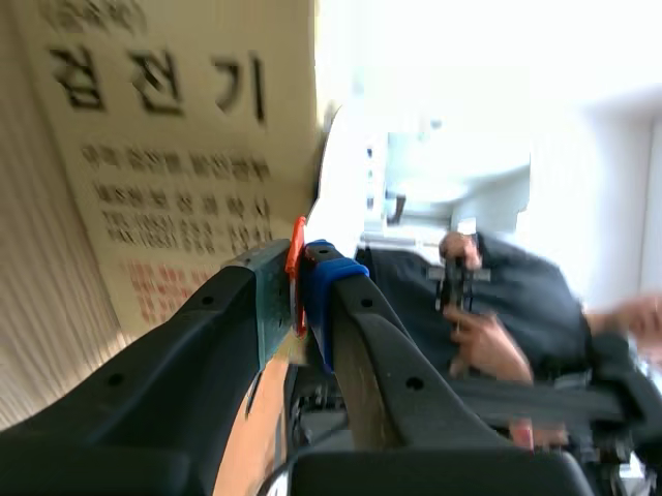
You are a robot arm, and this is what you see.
Which sits in front relative to the camera, the surface at 435,89 or the surface at 227,366?
The surface at 227,366.
distance from camera to the surface at 318,27 in feet?
Roughly 0.4 feet.
How much distance separates the camera from the surface at 381,142 in feet?
Roughly 9.0 feet.
Camera-to-surface at 632,80 range in feet?
Roughly 7.0 feet.
I'm trying to figure out if the surface at 420,76 or the surface at 442,39 is closer to the camera. Which?
The surface at 442,39.
